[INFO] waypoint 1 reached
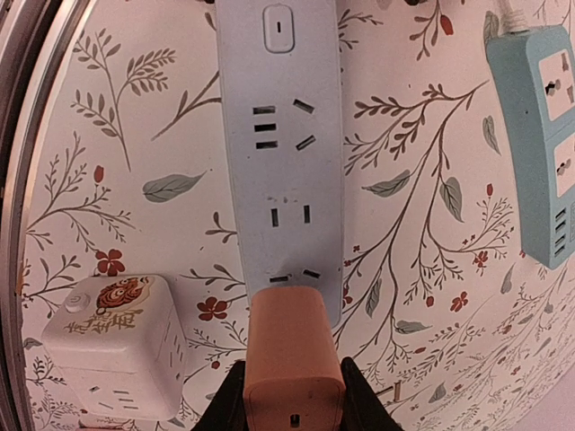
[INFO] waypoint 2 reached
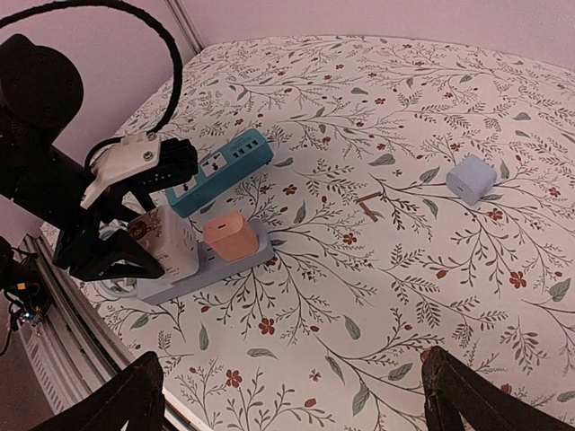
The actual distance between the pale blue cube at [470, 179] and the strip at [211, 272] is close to 11.5 in.
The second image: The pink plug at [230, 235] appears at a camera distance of 11.0 in.
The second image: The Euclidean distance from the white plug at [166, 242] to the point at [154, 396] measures 7.5 in.
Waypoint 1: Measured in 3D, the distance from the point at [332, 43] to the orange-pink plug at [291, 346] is 3.9 in.
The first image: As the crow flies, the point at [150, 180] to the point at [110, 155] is 0.9 in.
